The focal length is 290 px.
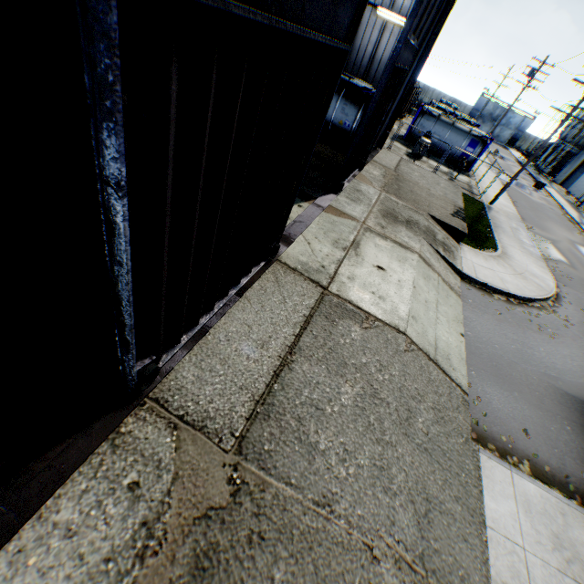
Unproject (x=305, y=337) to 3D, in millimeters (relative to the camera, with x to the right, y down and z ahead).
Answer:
(273, 932, 6027)

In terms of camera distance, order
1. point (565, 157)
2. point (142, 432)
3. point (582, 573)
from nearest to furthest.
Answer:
point (142, 432), point (582, 573), point (565, 157)

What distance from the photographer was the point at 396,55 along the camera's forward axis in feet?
29.0

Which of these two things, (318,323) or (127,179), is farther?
(318,323)

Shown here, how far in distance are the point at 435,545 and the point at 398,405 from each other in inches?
80.0

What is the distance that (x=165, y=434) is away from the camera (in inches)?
157

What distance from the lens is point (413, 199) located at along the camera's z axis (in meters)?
14.7

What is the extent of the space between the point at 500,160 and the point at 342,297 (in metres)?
50.5

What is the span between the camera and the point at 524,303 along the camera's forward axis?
12.1 metres

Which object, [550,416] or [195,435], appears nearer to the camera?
[195,435]

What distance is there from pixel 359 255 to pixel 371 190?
6015mm

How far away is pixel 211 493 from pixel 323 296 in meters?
4.58

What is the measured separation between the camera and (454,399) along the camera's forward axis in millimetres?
6930

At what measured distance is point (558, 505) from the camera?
582cm

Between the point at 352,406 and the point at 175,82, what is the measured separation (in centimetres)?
514

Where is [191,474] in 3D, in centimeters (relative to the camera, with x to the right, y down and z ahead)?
(-130, 236, 377)

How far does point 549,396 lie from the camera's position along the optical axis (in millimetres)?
8430

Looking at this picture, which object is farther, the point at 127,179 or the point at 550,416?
the point at 550,416

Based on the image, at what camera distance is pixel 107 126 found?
181 centimetres

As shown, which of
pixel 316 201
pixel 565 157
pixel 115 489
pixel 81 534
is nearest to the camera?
pixel 81 534

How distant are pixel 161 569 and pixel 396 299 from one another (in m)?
7.07

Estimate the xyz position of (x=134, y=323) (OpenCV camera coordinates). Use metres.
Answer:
(-1.82, 0.36, 3.38)

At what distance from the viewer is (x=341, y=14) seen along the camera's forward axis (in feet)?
13.1
